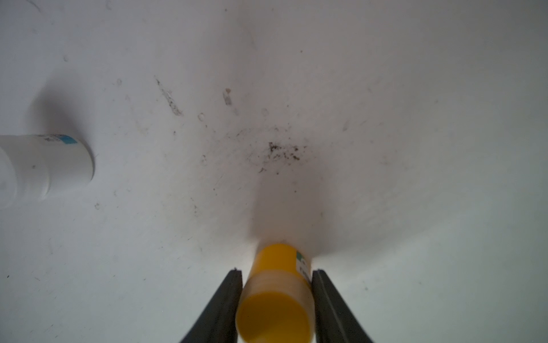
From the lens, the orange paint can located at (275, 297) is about 3 in away.
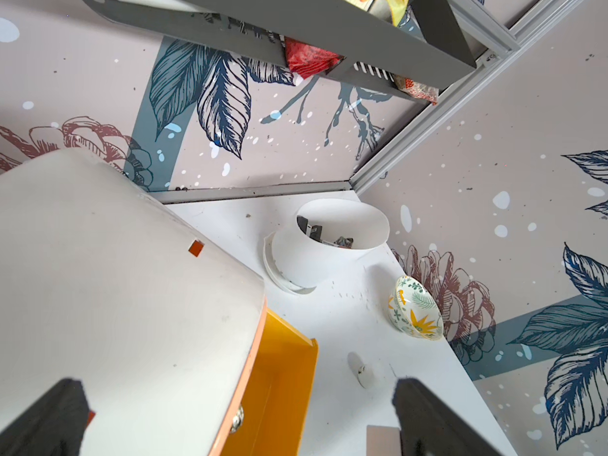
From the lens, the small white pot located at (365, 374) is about 24 in away.
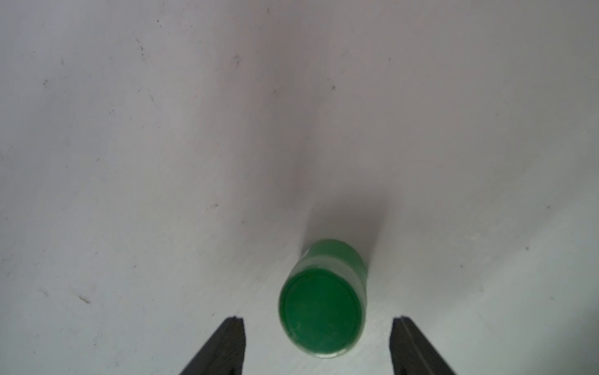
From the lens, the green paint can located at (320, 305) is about 4 in away.
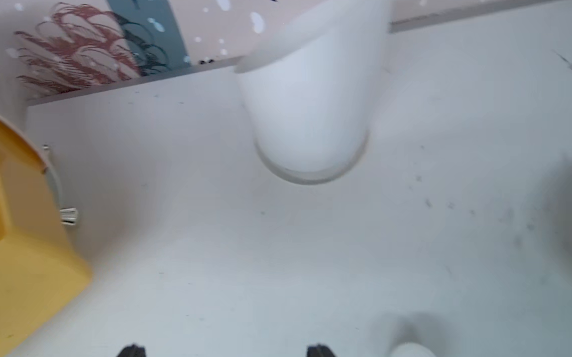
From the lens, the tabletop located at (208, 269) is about 13 in away.
